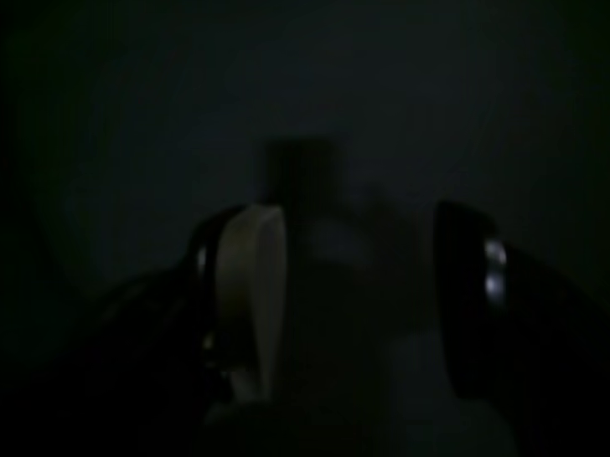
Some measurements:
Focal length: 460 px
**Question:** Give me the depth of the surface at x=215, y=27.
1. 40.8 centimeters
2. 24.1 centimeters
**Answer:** 2.

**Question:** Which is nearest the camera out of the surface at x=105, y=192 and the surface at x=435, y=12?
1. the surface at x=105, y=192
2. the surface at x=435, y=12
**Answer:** 1.

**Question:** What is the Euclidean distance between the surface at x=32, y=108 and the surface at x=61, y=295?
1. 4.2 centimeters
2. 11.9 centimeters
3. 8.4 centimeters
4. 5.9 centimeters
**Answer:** 3.

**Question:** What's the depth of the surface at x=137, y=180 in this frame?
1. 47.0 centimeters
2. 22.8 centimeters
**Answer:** 2.

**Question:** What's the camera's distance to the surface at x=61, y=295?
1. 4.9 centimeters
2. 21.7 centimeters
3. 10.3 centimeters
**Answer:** 2.

